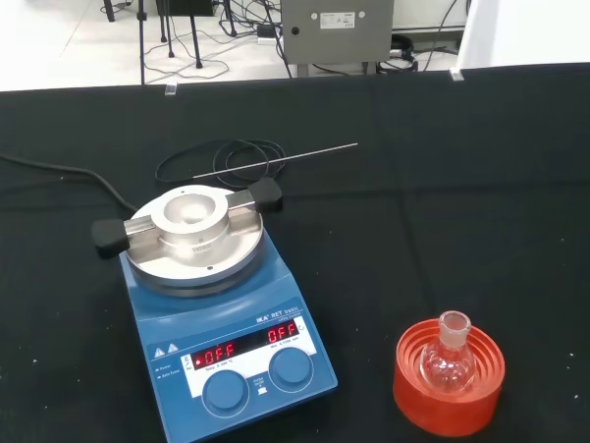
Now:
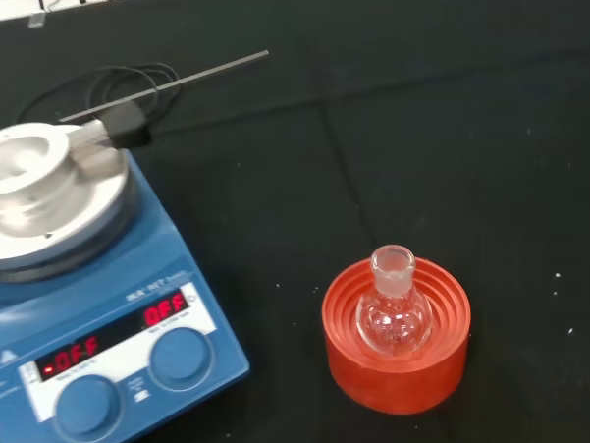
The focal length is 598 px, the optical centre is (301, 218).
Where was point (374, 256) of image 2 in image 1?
[442, 316]
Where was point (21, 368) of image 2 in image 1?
[181, 358]
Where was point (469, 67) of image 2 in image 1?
[519, 180]
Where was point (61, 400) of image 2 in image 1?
[207, 384]
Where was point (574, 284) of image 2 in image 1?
[583, 363]
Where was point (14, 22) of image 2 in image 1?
[152, 88]
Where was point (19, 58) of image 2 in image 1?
[158, 120]
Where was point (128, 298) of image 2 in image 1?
[257, 320]
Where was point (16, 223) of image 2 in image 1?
[184, 255]
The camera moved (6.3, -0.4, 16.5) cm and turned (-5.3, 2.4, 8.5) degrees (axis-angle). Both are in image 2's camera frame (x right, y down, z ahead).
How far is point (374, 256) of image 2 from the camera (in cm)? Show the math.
Match in image 1: (442, 316)
Lens distortion: small
With the camera's turn undone = (442, 316) rotated by (5.3, -2.4, -8.5) degrees = (423, 240)
Parallax in x = 423 − 374 = 49 px
Pixels from centre = 423 − 301 = 122 px
Depth = (focal length × move right − pixels from centre × move ahead) / parallax = (598 × 6.3 − 122 × 16.5) / 49 = (3767.4 − 2013) / 49 = 1754.4 / 49 = 35.8 cm
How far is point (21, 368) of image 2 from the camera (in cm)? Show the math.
Match in image 1: (181, 358)
Lens distortion: small
With the camera's turn undone = (181, 358) rotated by (5.3, -2.4, -8.5) degrees = (175, 320)
Parallax in x = 175 − 21 = 154 px
Pixels from centre = 175 − 301 = -126 px
Depth = (focal length × move right − pixels from centre × move ahead) / parallax = (598 × 6.3 − (-126) × 16.5) / 154 = (3767.4 − (-2079)) / 154 = 5846.4 / 154 = 38.0 cm
